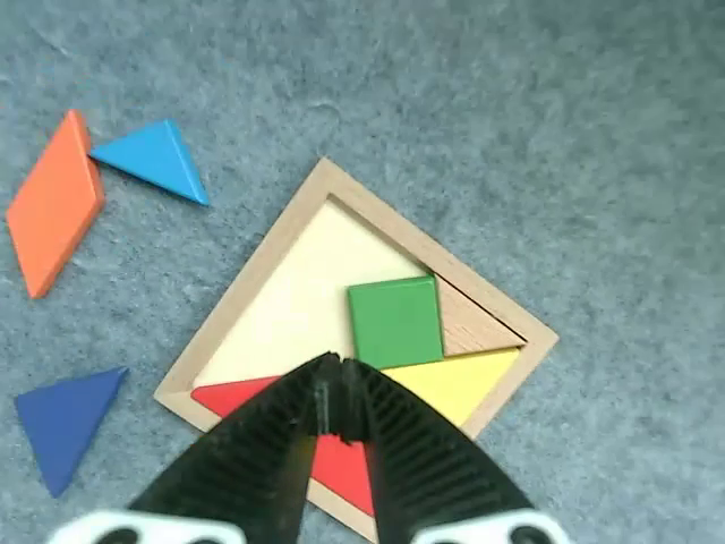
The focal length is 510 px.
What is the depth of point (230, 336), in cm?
21.4
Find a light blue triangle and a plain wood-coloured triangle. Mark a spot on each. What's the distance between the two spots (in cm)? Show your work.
Light blue triangle: pixel (153, 159), depth ≈ 19.3 cm
Plain wood-coloured triangle: pixel (475, 323), depth ≈ 20.7 cm
Gap across the image ≈ 13.9 cm
Depth gap = 20.7 - 19.3 = 1.4 cm
Total distance = sqrt(gap across the image^2 + depth gap^2) = sqrt(13.9^2 + 1.4^2) = 14.0 cm
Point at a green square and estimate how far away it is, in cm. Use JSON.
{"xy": [395, 323], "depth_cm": 20.5}
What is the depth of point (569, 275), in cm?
21.3
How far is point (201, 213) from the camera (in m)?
0.207
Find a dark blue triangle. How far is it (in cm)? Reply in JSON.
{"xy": [62, 425], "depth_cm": 21.3}
